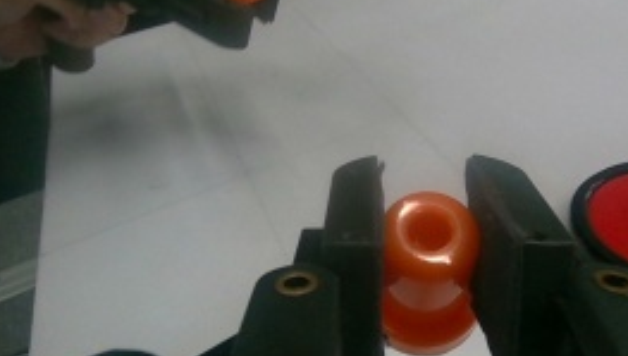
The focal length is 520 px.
estimated 3D distance, the orange stamp @ (x=428, y=271) to the point at (x=423, y=173) (centimeters)	17.4
the orange stamp @ (x=428, y=271) depth (from camera) (centimeters)	8.2
the point at (x=555, y=51) distance from lens (centimeters)	30.8
the point at (x=423, y=173) or the point at (x=548, y=268) nearer camera	point at (x=548, y=268)
real distance the point at (x=626, y=261) to the point at (x=56, y=228) (centimeters)	26.7
deeper object, the point at (x=56, y=228) vs the point at (x=626, y=261)	point at (x=56, y=228)
the point at (x=335, y=84) z distance from camera (centimeters)	33.5
